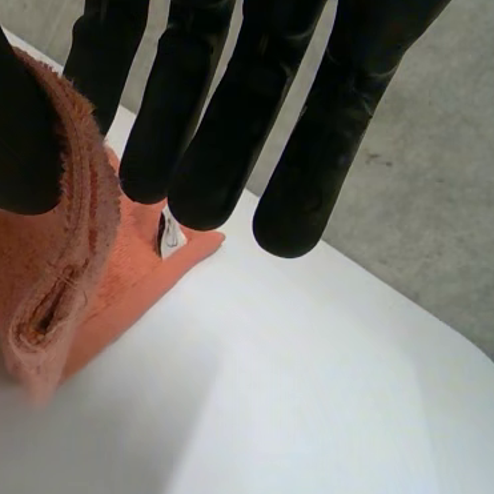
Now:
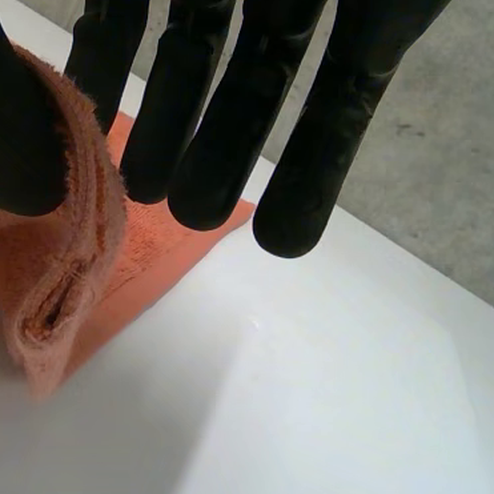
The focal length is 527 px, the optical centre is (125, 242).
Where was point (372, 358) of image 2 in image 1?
[333, 389]
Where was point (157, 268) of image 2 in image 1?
[123, 301]
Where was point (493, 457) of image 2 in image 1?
[448, 487]
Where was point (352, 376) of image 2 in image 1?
[312, 408]
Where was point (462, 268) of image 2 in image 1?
[429, 294]
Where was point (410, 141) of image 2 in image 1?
[379, 171]
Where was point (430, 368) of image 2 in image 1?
[391, 397]
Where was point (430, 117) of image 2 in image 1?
[397, 148]
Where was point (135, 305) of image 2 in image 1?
[98, 340]
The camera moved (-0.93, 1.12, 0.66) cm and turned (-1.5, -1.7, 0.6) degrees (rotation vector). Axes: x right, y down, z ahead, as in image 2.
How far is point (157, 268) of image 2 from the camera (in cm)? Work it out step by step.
Same point in image 1: (123, 301)
Lens distortion: small
Corrected for the turn = (123, 301) rotated by (1.5, 1.7, -0.6) degrees = (139, 287)
Shift in y = 287 - 268 = 19 px
Pixels from centre = 287 - 242 = 45 px
Depth = (focal length * move down - pixels from centre * move ahead) / shift = (527 * 1.12 - 45 * 0.66) / 19 = (590.24 - 29.7) / 19 = 560.54 / 19 = 29.5 cm
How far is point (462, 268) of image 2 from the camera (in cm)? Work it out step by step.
Same point in image 1: (429, 294)
Lens distortion: small
Corrected for the turn = (429, 294) rotated by (1.5, 1.7, -0.6) degrees = (450, 278)
Shift in x = 450 - 462 = -12 px
Pixels from centre = 450 - 125 = 325 px
Depth = (focal length * move right - pixels from centre * move ahead) / shift = (527 * (-0.93) - 325 * 0.66) / (-12) = (-490.11 - 214.5) / (-12) = -704.61 / (-12) = 58.7 cm
